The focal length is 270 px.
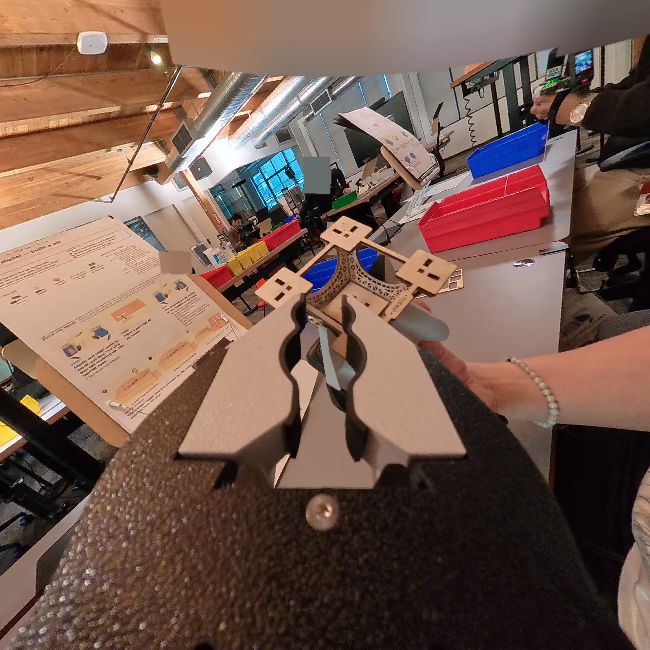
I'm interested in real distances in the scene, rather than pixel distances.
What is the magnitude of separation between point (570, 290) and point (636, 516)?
1.644ft

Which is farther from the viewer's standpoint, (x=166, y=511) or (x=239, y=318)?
(x=239, y=318)

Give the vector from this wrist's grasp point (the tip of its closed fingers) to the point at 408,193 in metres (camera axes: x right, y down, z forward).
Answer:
(1.212, -1.899, 3.826)

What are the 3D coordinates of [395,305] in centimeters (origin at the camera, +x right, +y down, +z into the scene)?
(3.7, -1.0, 14.2)

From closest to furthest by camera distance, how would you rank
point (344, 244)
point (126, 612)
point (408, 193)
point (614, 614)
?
point (126, 612), point (344, 244), point (614, 614), point (408, 193)

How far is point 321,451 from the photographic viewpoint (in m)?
0.402

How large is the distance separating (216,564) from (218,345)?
0.594 m

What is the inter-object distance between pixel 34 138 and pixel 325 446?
6154 millimetres

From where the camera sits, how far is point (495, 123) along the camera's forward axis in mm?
3754

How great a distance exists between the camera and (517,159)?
3.986 ft

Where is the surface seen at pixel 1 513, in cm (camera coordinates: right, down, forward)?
(-264.0, 153.9, 222.3)

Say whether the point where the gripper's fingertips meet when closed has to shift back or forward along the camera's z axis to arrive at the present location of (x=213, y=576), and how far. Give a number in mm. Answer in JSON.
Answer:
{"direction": "back", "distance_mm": 110}

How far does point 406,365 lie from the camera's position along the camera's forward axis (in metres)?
0.089

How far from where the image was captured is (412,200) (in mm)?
1328

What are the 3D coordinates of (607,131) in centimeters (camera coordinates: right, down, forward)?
(74.0, -50.5, 71.3)

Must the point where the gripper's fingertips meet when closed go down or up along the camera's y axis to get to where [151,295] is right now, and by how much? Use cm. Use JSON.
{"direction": "up", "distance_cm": 4.8}

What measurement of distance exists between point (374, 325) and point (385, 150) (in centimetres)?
126.5

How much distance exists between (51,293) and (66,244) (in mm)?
127

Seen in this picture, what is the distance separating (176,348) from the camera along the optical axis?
0.558 metres

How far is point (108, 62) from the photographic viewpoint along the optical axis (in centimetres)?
345.2

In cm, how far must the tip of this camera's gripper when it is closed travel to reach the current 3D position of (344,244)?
4.1

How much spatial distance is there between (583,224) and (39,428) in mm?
1674

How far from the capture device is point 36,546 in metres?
0.525

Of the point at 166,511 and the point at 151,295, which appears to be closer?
the point at 166,511

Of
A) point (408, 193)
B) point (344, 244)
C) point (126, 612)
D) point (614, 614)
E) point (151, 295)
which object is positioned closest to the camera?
point (126, 612)

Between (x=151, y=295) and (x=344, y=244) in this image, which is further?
(x=151, y=295)

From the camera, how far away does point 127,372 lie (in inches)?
19.85
